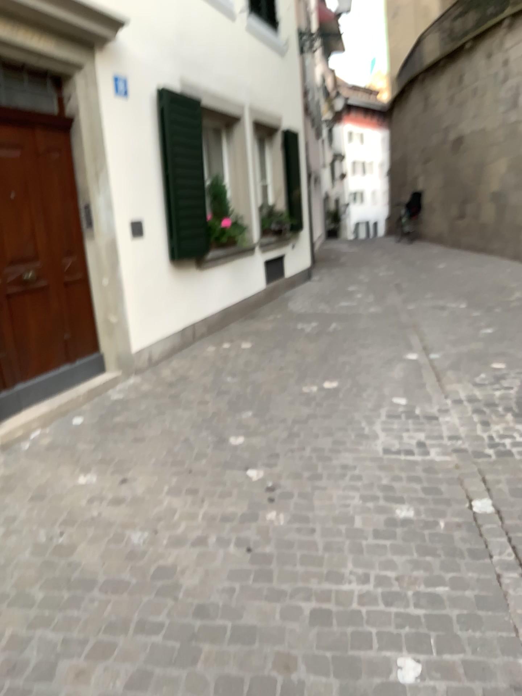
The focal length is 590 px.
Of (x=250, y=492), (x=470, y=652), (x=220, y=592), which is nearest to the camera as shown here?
(x=470, y=652)

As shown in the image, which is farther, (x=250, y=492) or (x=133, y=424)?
(x=133, y=424)

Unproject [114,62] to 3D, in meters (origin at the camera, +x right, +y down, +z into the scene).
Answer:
(-1.17, -2.25, 4.65)

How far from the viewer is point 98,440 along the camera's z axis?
369 cm

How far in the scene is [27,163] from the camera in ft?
13.1

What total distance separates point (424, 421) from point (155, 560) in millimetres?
2051

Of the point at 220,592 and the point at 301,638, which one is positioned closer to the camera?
the point at 301,638

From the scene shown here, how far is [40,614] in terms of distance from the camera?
2.16 metres

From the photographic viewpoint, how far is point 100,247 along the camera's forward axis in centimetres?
460

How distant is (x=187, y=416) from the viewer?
13.3ft

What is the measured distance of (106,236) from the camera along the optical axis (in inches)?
182

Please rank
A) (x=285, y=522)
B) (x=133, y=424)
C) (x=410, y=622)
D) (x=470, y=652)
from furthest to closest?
(x=133, y=424) → (x=285, y=522) → (x=410, y=622) → (x=470, y=652)

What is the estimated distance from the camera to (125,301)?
193 inches

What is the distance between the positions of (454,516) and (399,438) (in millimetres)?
907

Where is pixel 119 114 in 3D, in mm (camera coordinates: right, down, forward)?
(-1178, -1917, 4844)

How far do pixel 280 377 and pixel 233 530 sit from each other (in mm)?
2231

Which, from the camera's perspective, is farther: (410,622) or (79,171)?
(79,171)

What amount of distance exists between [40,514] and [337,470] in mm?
1530

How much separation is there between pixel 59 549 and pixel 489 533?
1872mm

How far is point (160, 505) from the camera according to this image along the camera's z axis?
2.88 m

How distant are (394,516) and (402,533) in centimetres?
14

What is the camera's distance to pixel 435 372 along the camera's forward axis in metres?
4.75

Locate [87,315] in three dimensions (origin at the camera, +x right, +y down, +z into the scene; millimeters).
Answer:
(-1383, -241, 4625)
